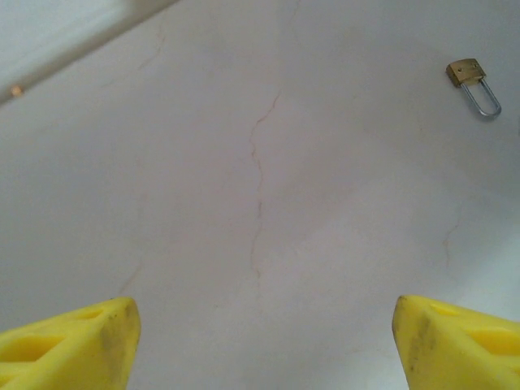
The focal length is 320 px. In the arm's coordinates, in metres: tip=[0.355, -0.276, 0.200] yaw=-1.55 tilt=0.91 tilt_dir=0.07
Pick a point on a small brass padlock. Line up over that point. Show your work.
Small brass padlock: at (471, 81)
Going straight down, the gripper lands at: (281, 338)
Gap right in the picture ≈ 0.209 m
Gap up in the picture ≈ 0.243 m
Picture right, in the arm's axes = (cos(yaw), sin(yaw)) = (cos(-1.55), sin(-1.55)) = (0.021, -1.000)
Picture up, in the arm's axes = (-sin(yaw), cos(yaw)) = (1.000, 0.021)
Move = gap right × picture right + gap up × picture up = 0.209 × (0.021, -1.000) + 0.243 × (1.000, 0.021) = (0.247, -0.204) m
Goal = tip + move = (0.355, -0.276) + (0.247, -0.204) = (0.602, -0.480) m
Length of the move = √(0.247² + (-0.204)²) = 0.320 m
Lined up already (within 0.02 m)? 0.320 ≥ 0.02, so no
